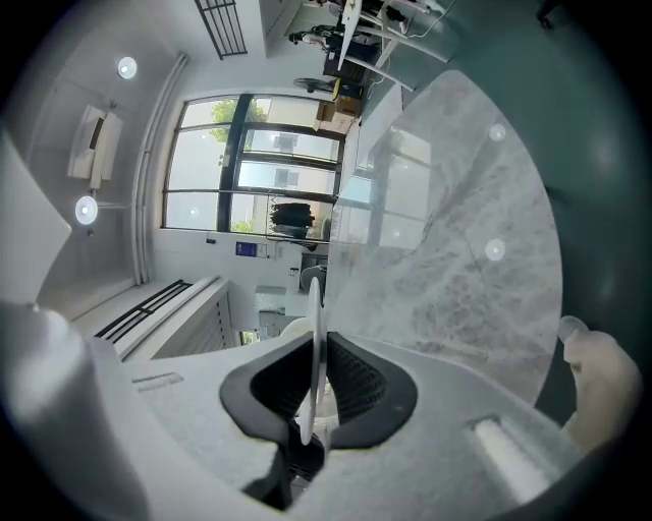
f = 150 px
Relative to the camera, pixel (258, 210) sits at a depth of 322.4 cm.
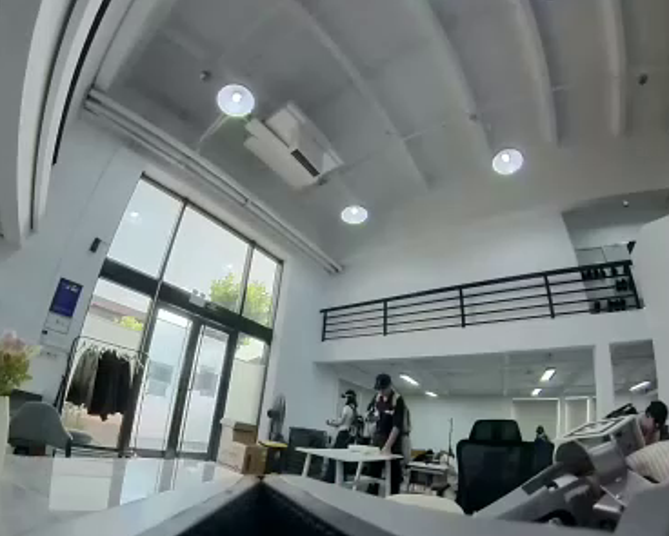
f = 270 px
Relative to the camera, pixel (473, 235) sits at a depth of 575.7 cm.
